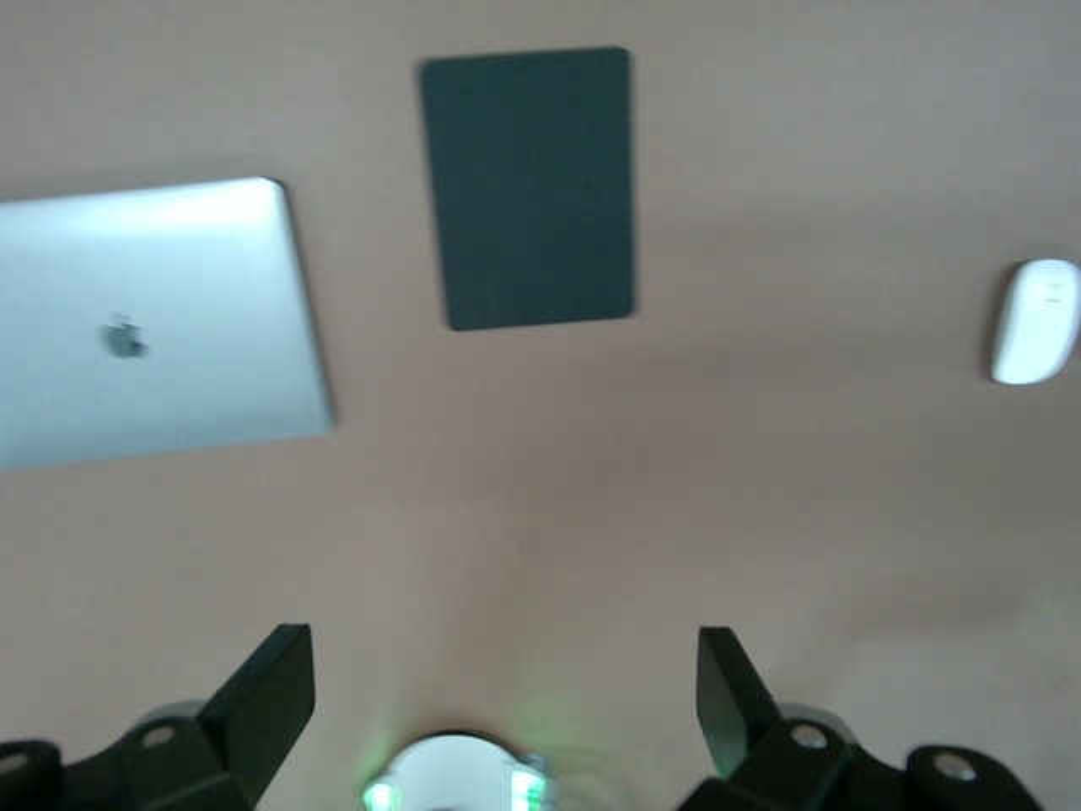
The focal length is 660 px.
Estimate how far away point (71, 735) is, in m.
0.665
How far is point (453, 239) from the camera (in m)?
0.530
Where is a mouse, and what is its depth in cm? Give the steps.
Position in the image: (1034, 321)
Edge pixels: (1027, 384), (1050, 260)
Apparent size = sqrt((1050 - 1027)^2 + (384 - 260)^2) = 126 px
True size: about 11.1 cm
Distance = focal length * true size / apparent size = 660 * 11.1 / 126 = 58.1 cm
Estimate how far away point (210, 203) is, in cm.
50.3
